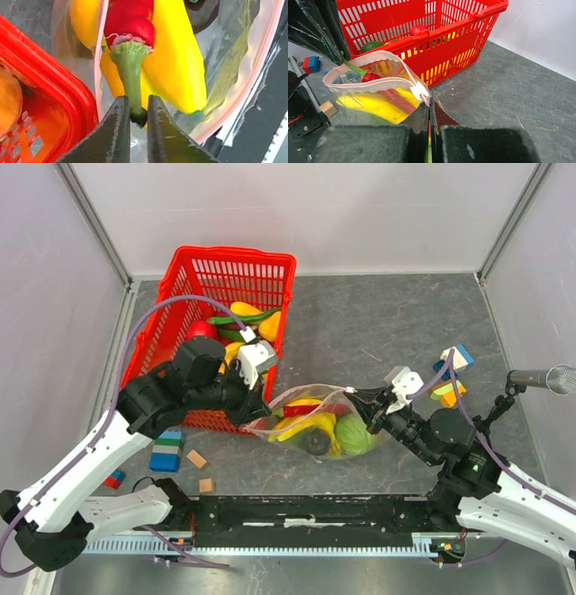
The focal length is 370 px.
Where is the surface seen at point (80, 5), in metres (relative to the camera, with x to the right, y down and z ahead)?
(-0.033, -0.039, 0.185)

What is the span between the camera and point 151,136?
98 mm

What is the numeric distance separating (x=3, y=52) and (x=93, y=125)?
0.157ft

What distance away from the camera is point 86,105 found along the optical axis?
0.505 feet

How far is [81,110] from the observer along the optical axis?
154mm

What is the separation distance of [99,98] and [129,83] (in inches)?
0.57

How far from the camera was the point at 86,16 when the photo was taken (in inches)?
7.20

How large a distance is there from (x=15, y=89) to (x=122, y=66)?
0.629 ft

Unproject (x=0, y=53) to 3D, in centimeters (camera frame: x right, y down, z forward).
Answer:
(-5.8, -1.2, 14.7)

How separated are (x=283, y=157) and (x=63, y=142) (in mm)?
359

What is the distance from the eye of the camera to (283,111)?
446 millimetres

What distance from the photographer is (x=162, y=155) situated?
3.37 inches

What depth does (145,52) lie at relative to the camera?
6.53 inches

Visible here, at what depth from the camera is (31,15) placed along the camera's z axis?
1.246 feet

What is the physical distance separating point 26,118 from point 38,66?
0.16 metres

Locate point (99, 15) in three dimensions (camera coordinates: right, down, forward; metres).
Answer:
(-0.021, -0.031, 0.171)

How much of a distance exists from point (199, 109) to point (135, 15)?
0.07 meters

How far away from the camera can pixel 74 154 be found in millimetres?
87
